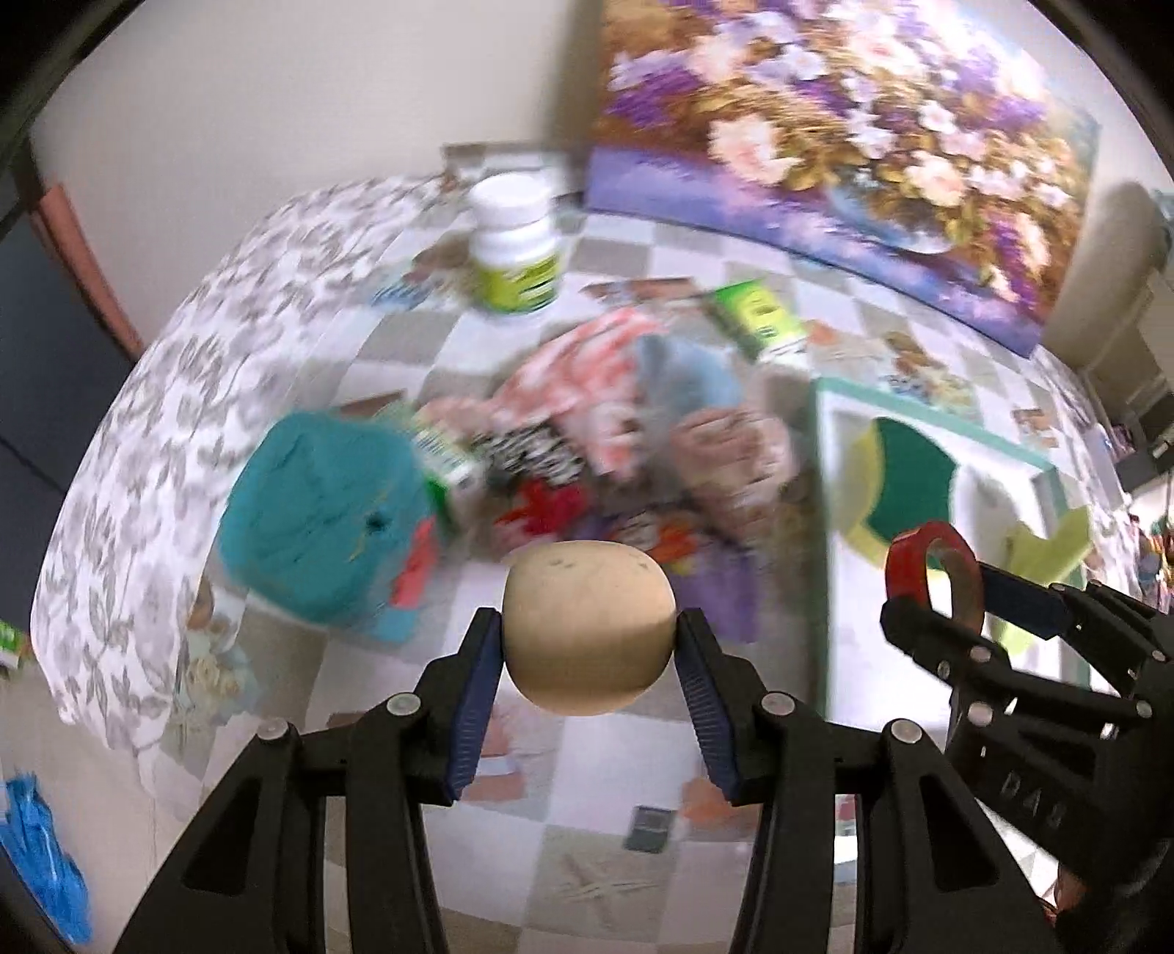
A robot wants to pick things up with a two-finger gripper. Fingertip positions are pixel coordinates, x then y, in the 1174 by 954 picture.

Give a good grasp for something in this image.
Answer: [[704, 299], [807, 352]]

